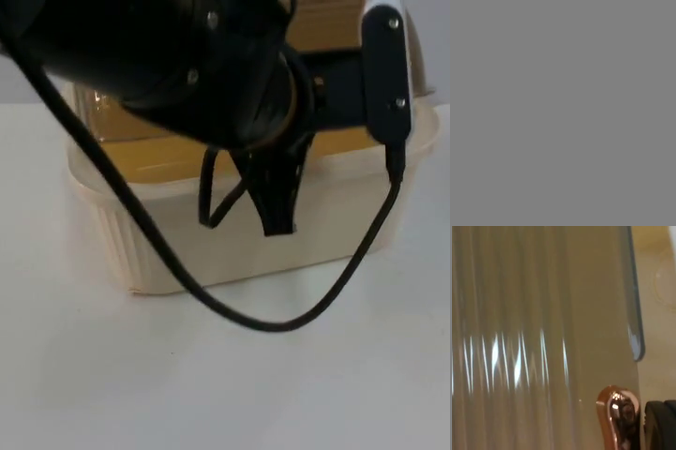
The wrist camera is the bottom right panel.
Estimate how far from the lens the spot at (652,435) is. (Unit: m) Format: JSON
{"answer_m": 0.109}
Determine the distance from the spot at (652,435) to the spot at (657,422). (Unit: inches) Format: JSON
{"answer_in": 0.4}
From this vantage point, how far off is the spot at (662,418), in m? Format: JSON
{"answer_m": 0.101}
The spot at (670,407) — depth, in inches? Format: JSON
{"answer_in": 4.3}
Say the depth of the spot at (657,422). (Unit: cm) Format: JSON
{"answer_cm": 10.2}
